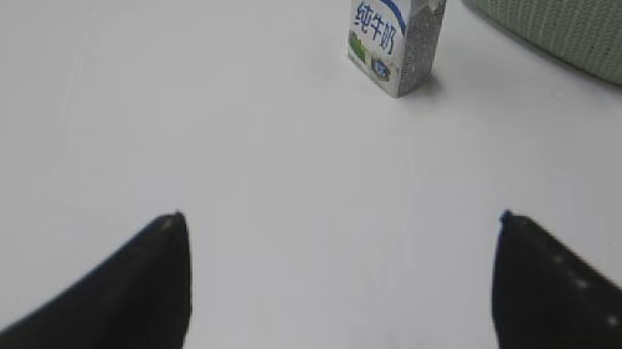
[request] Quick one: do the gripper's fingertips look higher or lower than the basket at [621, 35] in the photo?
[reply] lower
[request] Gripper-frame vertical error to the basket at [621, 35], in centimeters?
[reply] 4.3 down
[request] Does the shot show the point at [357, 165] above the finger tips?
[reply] yes
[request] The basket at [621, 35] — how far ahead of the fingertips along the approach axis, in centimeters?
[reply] 34.7
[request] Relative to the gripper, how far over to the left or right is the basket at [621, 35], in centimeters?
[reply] 21.2 right
